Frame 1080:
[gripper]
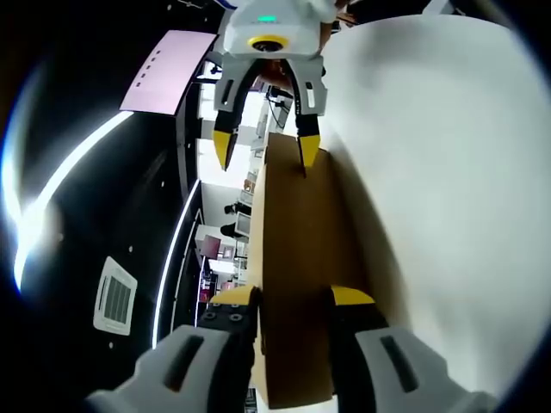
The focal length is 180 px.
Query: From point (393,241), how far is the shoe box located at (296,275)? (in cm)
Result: 7.9
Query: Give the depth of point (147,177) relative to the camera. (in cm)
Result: 268.5
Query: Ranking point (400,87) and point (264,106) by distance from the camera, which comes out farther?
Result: point (264,106)
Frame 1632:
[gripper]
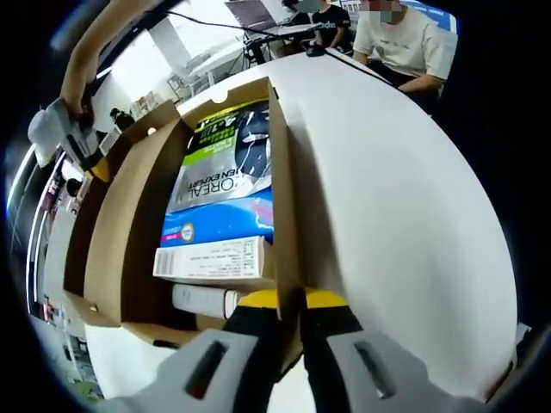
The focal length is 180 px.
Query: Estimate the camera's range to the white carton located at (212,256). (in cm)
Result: 11.9
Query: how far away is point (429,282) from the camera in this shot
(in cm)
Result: 12.3
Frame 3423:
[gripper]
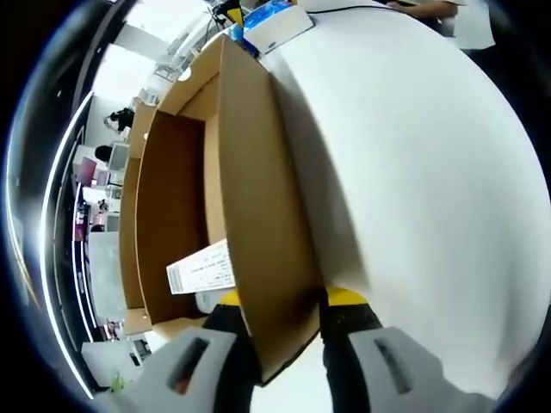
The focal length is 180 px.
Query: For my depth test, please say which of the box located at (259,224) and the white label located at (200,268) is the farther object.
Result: white label
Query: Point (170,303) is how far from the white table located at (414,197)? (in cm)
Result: 24.9
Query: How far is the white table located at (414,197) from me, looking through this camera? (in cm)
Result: 10.9
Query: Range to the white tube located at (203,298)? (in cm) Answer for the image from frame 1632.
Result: 13.7
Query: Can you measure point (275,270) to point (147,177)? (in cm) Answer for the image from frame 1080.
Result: 376.2
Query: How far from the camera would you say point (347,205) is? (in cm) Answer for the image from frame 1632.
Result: 18.4
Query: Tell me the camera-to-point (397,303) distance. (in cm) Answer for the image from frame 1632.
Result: 12.4
